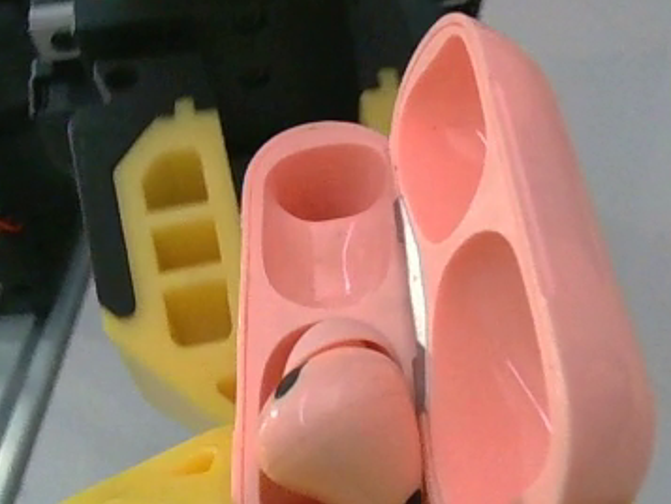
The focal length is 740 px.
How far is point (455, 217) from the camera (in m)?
0.082
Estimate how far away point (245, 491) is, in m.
0.073
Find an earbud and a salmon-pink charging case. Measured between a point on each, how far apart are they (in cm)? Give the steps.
Earbud: pixel (339, 437), depth ≈ 6.5 cm
Salmon-pink charging case: pixel (536, 247), depth ≈ 5.9 cm
Difference across the image ≈ 2.3 cm
Depth difference = 6.5 − 5.9 = 0.6 cm
Total distance = √(difference across the image² + depth difference²) = √(2.3² + 0.6²) = 2.4 cm
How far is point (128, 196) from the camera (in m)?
0.125
